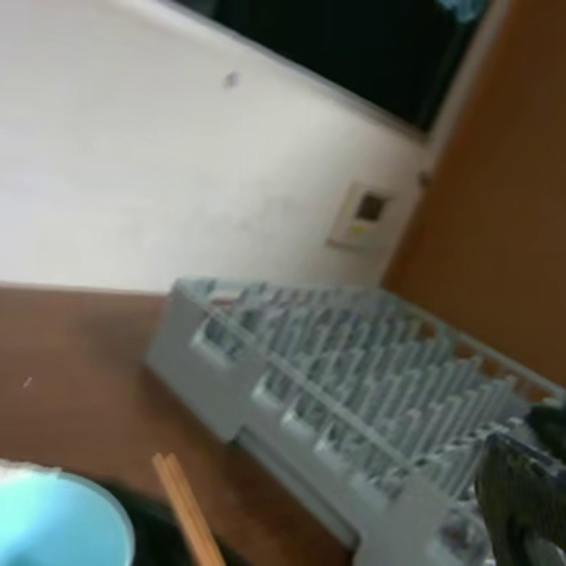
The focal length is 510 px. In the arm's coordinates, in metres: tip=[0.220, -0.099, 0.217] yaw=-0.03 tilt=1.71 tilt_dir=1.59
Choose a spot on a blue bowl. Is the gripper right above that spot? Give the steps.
Blue bowl: pixel (52, 527)
Going straight down, the gripper lands: below the image
Gap right in the image ~ -0.041 m
Gap up in the image ~ 0.139 m
Image right, in the arm's axes = (cos(yaw), sin(yaw)) = (cos(-0.03), sin(-0.03)) = (1.000, -0.030)
Image up, in the arm's axes = (-sin(yaw), cos(yaw)) = (0.030, 1.000)
Move = gap right * image right + gap up * image up = -0.041 * (1.000, -0.030) + 0.139 * (0.030, 1.000) = (-0.037, 0.140) m
Target = tip + move = (0.220, -0.099) + (-0.037, 0.140) = (0.183, 0.041) m
Distance to move = sqrt((-0.037)**2 + 0.140**2) = 0.145 m
Lined up (within 0.02 m)? 0.145 >= 0.02, so no
